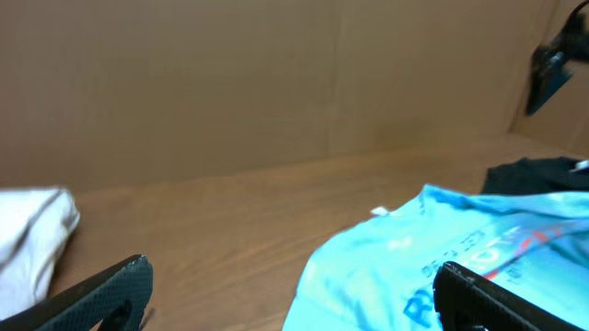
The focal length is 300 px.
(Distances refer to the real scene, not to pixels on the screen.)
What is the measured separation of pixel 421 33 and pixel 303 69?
29.5cm

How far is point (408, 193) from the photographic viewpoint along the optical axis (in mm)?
586

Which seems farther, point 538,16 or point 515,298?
point 538,16

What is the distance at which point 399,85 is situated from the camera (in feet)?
2.343

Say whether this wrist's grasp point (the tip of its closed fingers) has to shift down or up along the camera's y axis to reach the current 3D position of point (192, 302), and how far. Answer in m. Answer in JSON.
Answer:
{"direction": "down", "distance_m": 0.127}

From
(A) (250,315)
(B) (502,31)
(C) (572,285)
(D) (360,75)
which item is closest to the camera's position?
(A) (250,315)

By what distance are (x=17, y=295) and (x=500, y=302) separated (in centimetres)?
40.0

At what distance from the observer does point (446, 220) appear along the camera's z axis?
1.667ft

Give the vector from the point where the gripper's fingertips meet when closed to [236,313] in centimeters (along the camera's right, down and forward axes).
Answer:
(-6.5, 13.4, 24.2)

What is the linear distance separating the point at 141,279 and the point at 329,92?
0.610 meters

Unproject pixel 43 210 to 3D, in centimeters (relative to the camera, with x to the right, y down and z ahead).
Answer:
(-32.7, 5.7, 38.5)

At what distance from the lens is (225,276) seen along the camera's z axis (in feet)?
1.271

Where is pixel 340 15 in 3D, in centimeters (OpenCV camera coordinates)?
(9.0, -29.8, 58.5)

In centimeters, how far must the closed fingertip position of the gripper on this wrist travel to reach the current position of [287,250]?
35.1

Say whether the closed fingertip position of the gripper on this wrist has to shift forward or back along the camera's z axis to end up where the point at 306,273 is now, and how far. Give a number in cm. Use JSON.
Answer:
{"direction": "forward", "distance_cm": 29.4}

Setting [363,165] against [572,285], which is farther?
[363,165]

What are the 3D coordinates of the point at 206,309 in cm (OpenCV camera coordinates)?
(-10.2, 16.5, 34.3)

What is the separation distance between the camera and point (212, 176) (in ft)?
2.083

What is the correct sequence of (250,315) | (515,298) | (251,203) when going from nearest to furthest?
1. (515,298)
2. (250,315)
3. (251,203)

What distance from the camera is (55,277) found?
378 millimetres

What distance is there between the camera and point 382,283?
14.83 inches

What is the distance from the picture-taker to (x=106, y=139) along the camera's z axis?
0.536 meters

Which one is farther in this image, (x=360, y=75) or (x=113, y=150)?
(x=360, y=75)

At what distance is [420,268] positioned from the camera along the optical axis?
1.325ft

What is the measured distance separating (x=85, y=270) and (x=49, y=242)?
6.4cm

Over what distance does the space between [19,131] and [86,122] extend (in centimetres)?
9.5

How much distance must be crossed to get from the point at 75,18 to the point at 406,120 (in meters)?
0.706
